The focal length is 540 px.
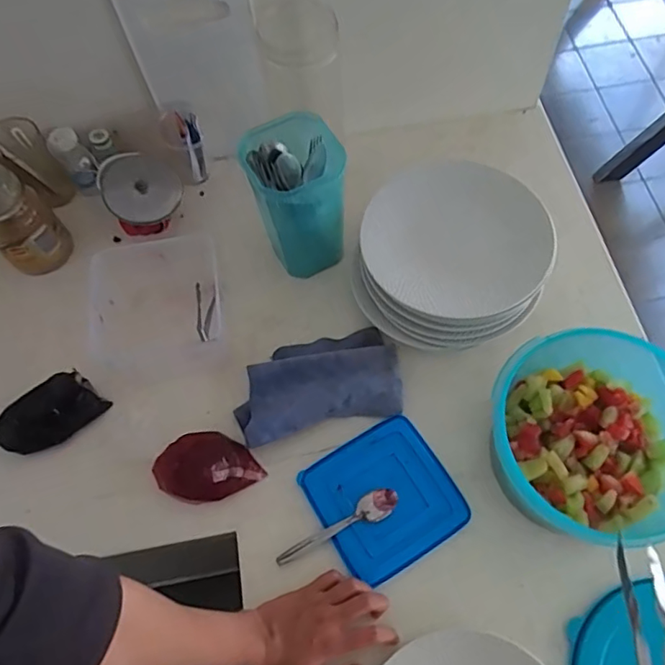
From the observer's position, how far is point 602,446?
1.746 feet

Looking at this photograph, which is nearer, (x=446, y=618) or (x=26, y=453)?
(x=446, y=618)

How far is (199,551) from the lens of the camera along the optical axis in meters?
0.561

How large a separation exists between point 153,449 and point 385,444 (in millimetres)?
259

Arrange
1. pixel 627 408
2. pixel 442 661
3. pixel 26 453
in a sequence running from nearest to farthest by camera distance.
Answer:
pixel 442 661
pixel 627 408
pixel 26 453

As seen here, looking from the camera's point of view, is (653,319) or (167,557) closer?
(167,557)

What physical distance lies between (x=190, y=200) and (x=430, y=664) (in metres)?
0.634

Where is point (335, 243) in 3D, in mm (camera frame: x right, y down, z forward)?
(5, -108, 672)

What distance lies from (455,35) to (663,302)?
1.234 meters

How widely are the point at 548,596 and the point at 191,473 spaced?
0.376m

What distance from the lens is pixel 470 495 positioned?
1.879ft

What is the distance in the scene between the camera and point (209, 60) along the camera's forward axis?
2.213 ft

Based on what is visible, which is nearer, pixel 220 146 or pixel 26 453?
pixel 26 453

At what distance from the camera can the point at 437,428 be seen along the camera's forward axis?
24.17 inches

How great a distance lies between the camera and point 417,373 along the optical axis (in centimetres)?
63.8

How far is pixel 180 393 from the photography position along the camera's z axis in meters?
0.642

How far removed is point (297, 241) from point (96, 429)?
31.4 cm

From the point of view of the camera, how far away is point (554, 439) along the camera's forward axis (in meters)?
0.542

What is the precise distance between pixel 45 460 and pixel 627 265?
1.711 meters

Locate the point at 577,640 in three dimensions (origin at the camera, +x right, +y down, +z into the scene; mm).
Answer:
(234, 295, 498)

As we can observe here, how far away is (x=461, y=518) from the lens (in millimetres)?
549

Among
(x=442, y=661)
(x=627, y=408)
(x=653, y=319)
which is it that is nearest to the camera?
(x=442, y=661)

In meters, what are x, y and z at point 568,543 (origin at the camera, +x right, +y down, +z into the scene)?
(0.243, 0.217, 0.542)
